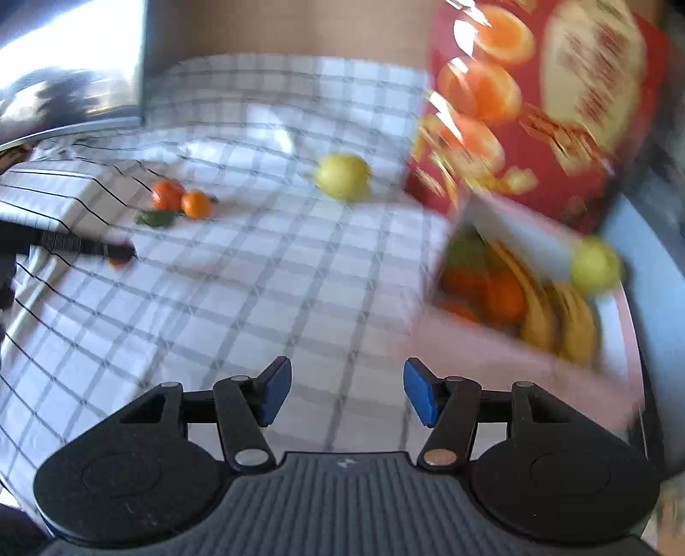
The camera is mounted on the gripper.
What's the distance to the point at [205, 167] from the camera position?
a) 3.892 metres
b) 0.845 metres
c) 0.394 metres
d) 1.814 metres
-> c
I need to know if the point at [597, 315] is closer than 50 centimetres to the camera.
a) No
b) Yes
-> b
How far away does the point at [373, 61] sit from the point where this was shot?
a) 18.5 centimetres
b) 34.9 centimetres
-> b
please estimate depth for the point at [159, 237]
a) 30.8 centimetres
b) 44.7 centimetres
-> a
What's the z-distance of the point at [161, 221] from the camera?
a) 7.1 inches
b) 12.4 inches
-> b
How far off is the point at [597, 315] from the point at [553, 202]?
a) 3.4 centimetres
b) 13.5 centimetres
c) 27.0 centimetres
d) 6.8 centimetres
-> b
